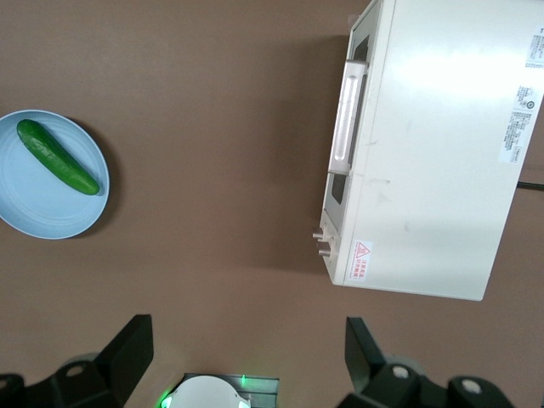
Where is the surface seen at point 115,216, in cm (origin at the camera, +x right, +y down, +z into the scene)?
(-29.9, 2.2, 60.8)

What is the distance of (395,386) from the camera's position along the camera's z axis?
88 millimetres

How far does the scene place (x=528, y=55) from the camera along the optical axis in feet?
1.176

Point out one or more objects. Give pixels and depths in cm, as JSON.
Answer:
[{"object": "handle", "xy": [344, 120], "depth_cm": 39.0}, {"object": "oven", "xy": [434, 144], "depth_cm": 38.0}]

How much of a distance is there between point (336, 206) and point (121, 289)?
0.459 meters

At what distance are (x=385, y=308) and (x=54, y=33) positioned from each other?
2.554ft

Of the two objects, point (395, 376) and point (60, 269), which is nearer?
point (395, 376)

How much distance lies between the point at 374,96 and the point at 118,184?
0.465 metres

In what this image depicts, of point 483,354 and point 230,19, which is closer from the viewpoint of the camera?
point 230,19

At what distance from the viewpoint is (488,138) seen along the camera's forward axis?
37.9 centimetres

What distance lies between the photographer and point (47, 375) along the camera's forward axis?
68.1 cm

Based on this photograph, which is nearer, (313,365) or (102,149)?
(102,149)

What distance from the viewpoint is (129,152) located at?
58.2cm

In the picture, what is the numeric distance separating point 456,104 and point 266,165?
31.8 centimetres

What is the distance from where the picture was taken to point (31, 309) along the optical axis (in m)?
0.647

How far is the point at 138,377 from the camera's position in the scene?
0.125 metres

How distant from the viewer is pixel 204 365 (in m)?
0.683

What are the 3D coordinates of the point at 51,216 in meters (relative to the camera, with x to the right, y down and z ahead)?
(-0.414, 0.022, 0.599)
